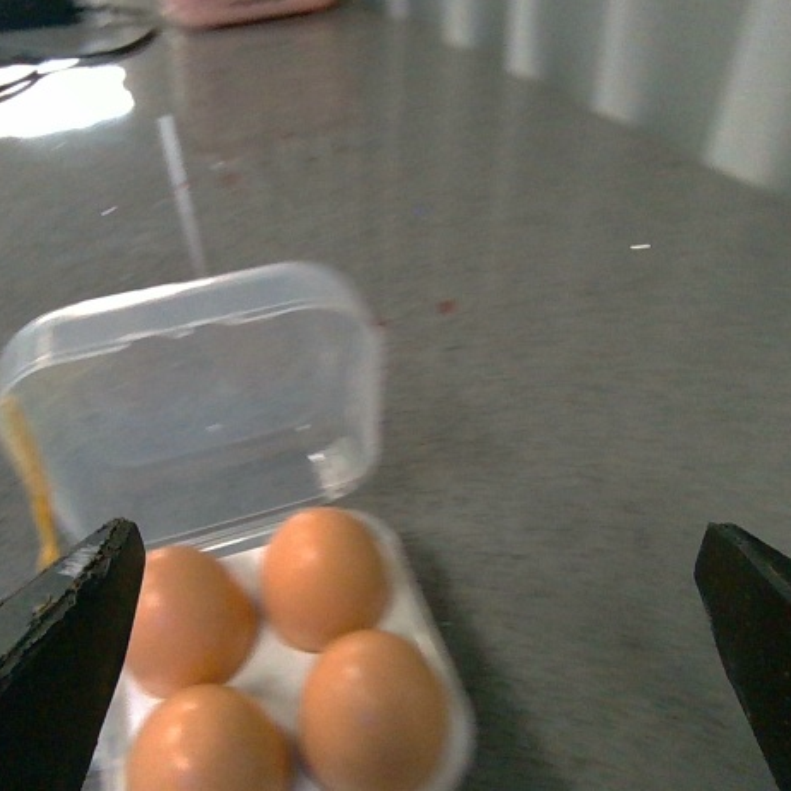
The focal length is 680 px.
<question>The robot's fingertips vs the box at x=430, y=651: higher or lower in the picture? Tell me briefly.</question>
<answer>In the picture, the robot's fingertips appear higher than the box at x=430, y=651.</answer>
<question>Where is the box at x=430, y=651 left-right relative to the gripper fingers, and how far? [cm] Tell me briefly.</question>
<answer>That's 1.4 cm right.</answer>
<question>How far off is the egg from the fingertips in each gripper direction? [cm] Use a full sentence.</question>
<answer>The egg is 0.4 cm left, 8.3 cm down and 3.0 cm forward.</answer>
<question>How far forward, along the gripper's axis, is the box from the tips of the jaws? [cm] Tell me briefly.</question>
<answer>5.6 cm ahead.</answer>
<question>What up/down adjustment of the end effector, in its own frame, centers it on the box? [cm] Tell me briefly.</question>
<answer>Jog 9.3 cm down.</answer>
